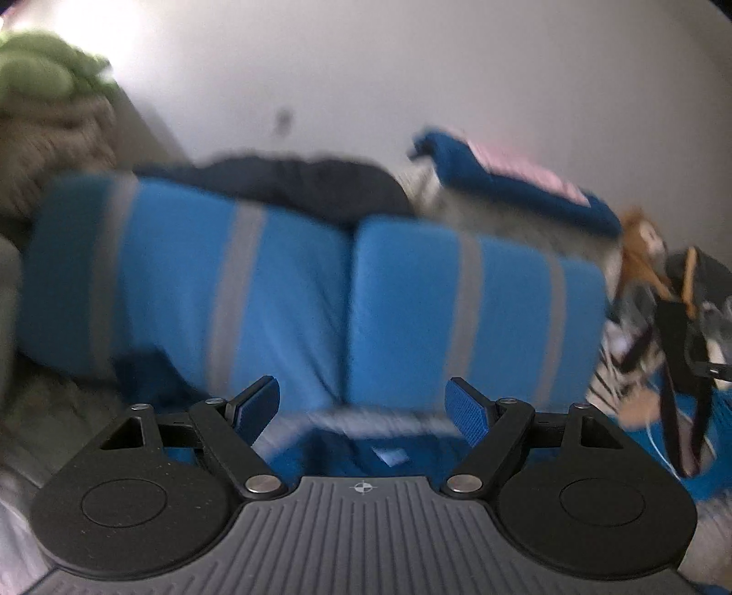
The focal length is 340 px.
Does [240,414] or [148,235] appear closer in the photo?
[240,414]

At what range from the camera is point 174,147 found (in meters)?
0.67

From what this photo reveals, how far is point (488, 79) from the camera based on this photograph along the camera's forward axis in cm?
72.9

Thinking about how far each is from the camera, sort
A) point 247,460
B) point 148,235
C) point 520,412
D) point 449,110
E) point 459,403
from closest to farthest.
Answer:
point 247,460 → point 520,412 → point 459,403 → point 148,235 → point 449,110

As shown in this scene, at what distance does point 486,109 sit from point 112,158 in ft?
3.18

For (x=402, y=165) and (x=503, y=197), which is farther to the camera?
(x=402, y=165)

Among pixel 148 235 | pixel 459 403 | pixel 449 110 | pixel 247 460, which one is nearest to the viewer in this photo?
pixel 247 460

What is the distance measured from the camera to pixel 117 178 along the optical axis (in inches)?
15.56

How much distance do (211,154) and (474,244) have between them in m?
0.63

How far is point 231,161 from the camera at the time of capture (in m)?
0.53

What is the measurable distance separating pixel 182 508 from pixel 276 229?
46.7 centimetres

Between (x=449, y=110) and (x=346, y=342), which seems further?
(x=449, y=110)

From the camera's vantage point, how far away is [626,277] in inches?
29.72

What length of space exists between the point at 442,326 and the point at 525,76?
79.5 cm

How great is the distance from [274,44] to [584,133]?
954mm

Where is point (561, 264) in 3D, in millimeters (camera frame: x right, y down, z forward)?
(411, -82, 618)

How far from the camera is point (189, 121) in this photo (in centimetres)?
65.7

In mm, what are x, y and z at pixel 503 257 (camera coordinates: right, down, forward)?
(253, -84, 576)

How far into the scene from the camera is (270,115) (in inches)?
27.29

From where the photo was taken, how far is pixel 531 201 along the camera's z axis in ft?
1.98

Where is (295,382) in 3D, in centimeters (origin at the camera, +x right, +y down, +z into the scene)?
(-10.3, 11.7, 48.9)

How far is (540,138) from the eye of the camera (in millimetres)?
814

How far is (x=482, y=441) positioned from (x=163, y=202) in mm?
498
